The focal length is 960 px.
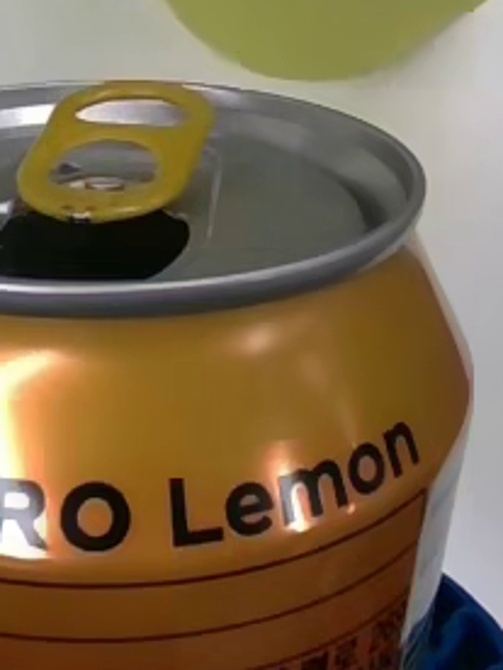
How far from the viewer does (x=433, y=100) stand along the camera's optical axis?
44.3 centimetres

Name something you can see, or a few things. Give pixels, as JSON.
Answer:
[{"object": "can", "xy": [108, 443]}]

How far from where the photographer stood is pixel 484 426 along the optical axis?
0.45 meters

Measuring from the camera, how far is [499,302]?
44.6cm

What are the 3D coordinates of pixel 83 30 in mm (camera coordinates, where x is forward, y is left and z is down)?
(436, 78, -144)

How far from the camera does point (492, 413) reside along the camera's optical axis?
0.45m

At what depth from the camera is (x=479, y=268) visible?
445 millimetres

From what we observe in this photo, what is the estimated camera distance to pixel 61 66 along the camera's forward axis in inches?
17.16

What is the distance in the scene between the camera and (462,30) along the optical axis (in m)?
0.44

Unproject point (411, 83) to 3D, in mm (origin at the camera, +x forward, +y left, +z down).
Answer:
(442, -72, -115)

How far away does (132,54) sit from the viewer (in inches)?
17.18
